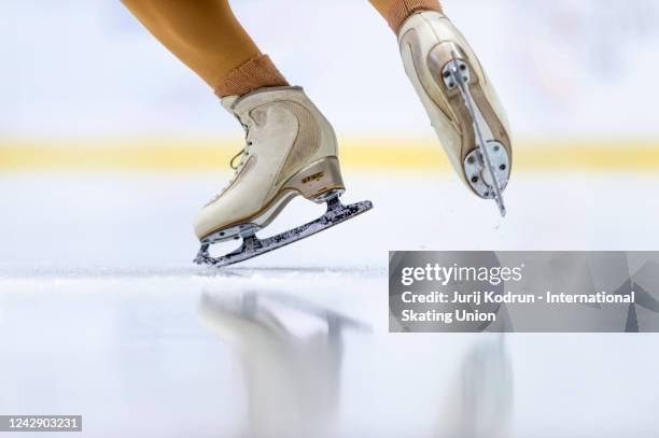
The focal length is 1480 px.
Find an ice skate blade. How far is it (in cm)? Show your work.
Location: (284, 238)
Edges: (198, 264), (370, 203)
Size in pixels = sqrt((370 - 198)**2 + (264 - 203)**2) = 182 px
True size ~ 24.6 cm
Depth = focal length * true size / size in pixels = 1480 * 24.6 / 182 = 200.0 cm
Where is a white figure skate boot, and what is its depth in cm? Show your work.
Location: (459, 101)
Edges: (418, 13), (504, 213)
Size in pixels = sqrt((504 - 418)**2 + (213 - 13)**2) = 218 px
True size ~ 26.4 cm
Depth = focal length * true size / size in pixels = 1480 * 26.4 / 218 = 179.2 cm
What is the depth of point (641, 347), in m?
1.521
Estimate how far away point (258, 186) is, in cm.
200.8
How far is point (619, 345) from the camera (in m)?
1.521
